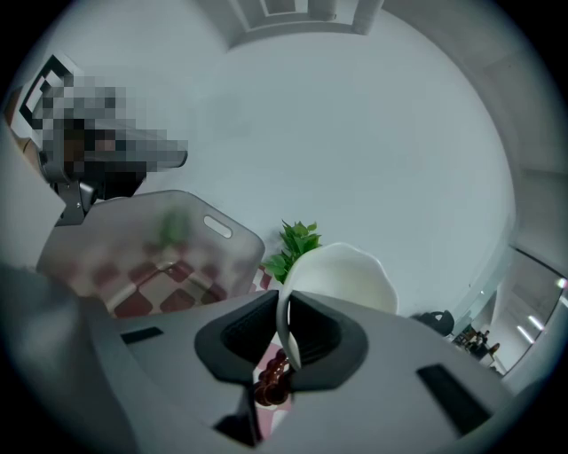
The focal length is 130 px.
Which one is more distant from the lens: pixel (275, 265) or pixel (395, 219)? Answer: Checking pixel (275, 265) against pixel (395, 219), the farther from the camera turns out to be pixel (395, 219).
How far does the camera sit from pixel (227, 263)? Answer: Pixel (227, 263) lies at roughly 32.9 centimetres from the camera.
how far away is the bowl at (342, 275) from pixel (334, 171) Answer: The Euclidean distance from pixel (334, 171) to the bowl at (342, 275) measures 40.8 centimetres.
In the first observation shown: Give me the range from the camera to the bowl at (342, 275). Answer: The bowl at (342, 275) sits 12.4 centimetres from the camera.
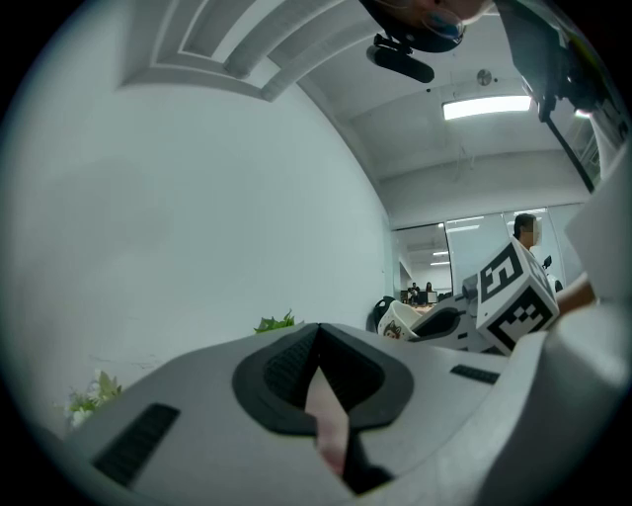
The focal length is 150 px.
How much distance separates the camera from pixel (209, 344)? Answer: Pixel (209, 344) is at a depth of 30.7 centimetres.
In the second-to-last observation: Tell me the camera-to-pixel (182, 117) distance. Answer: From where the picture was taken, pixel (182, 117) is about 42.3 centimetres away.
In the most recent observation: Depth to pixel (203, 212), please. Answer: Seen from the camera, pixel (203, 212) lies at a depth of 33.8 centimetres.
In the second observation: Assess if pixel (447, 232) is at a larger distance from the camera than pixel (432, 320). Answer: yes
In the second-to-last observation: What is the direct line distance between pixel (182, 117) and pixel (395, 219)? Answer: The estimated distance from pixel (395, 219) to pixel (182, 117) is 102.5 centimetres.
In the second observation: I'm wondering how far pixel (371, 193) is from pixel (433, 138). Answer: Pixel (371, 193) lies at a distance from pixel (433, 138) of about 150.0 centimetres.
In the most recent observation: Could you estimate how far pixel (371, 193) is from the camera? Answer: The z-distance from the camera to pixel (371, 193) is 169.1 centimetres.
